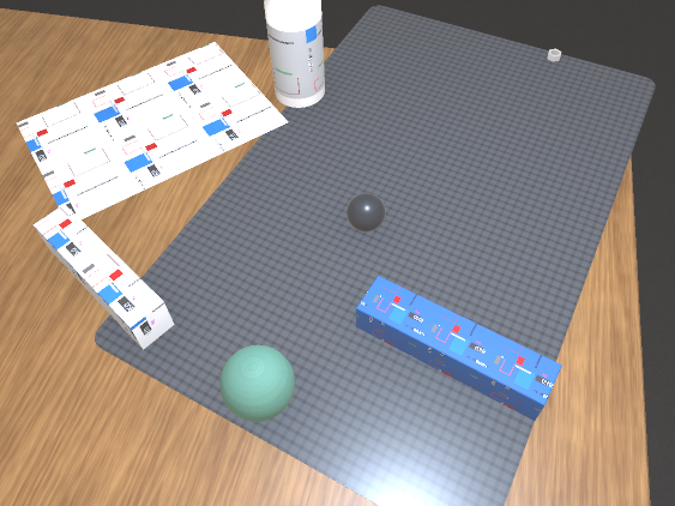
Which is the more distant of the box seen at (106, 276) and the bottle seen at (295, 32)? Of the two, the box seen at (106, 276) and the bottle seen at (295, 32), the farther is the bottle.
Does pixel (362, 216) or pixel (339, 32) sit farther from the camera? Of pixel (362, 216) and pixel (339, 32), the camera is farther from pixel (339, 32).
i need the depth for pixel (519, 354)
Answer in cm. Pixel (519, 354) has a depth from the camera of 56.2cm.
How far is it from the bottle seen at (295, 32) over to the box seen at (106, 276) in cm? The distance from the bottle seen at (295, 32) to the box seen at (106, 276) is 35.1cm.
Pixel (220, 62) vs pixel (345, 481): how much deeper into the scene is the first in cm? Pixel (220, 62) is farther from the camera than pixel (345, 481) by 33.2cm.
